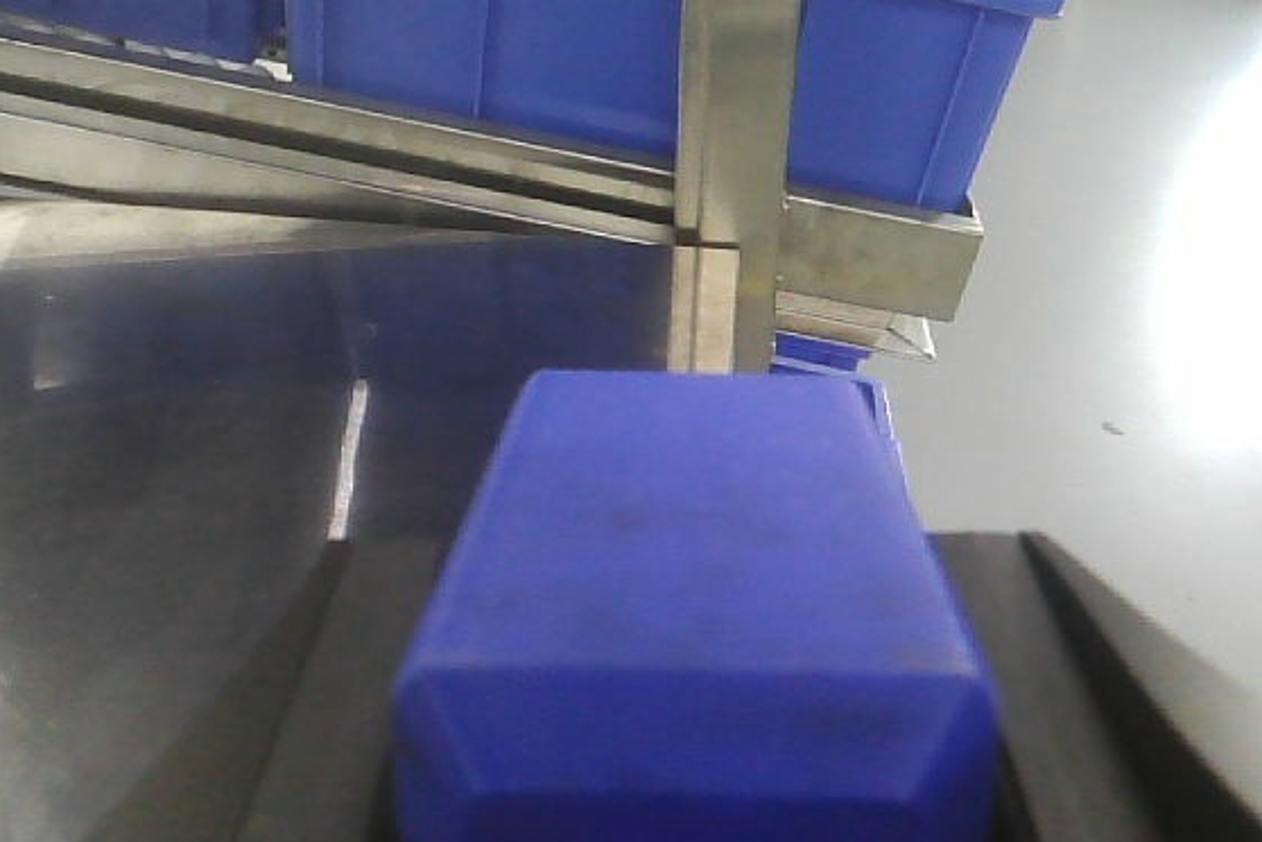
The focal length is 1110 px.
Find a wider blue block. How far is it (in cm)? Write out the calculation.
Location: (693, 666)
Endpoints: (421, 630), (966, 630)
Span in pixels = 966 - 421 = 545 px
True span ≈ 3.7 cm
Depth = focal length · true span / span in pixels = 1110 · 3.7 / 545 = 7.5 cm
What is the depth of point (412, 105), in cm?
70.8
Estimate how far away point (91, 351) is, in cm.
53.4
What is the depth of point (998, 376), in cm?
186.6
